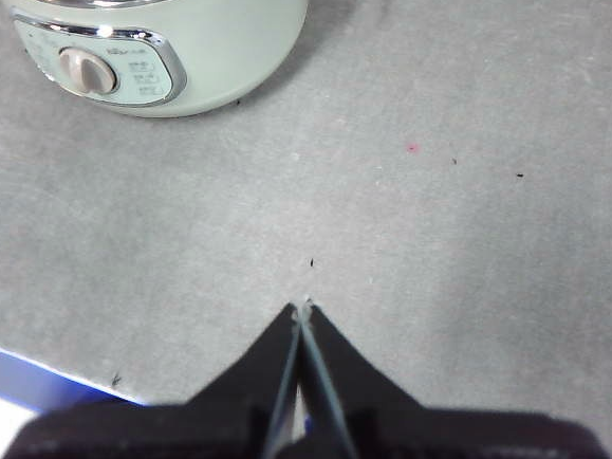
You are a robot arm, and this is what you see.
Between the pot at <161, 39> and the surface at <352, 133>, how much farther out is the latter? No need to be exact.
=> 0.10 meters
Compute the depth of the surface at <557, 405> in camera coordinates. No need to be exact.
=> 0.33 meters
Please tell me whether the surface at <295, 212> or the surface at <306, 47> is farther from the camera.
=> The surface at <306, 47>
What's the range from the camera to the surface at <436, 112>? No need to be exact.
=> 0.42 meters
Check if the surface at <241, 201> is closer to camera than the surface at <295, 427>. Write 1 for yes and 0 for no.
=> 0
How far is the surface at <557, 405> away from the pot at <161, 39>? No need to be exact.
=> 0.36 meters
